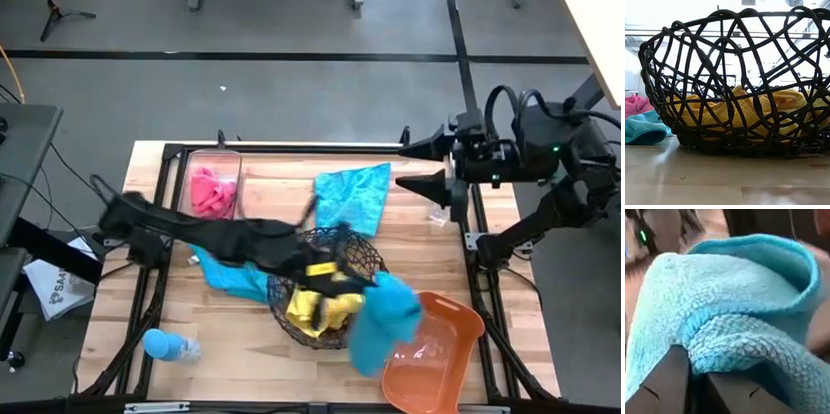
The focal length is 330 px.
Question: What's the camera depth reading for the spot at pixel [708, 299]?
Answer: 11.1 centimetres

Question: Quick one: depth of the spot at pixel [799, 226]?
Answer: 295.3 centimetres

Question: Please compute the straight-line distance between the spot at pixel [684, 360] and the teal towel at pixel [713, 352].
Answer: 0.8 centimetres

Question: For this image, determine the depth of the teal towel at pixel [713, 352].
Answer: 8.9 centimetres

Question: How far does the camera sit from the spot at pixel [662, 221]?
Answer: 164.4 centimetres

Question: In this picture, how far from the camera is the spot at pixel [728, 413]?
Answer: 6.7 centimetres

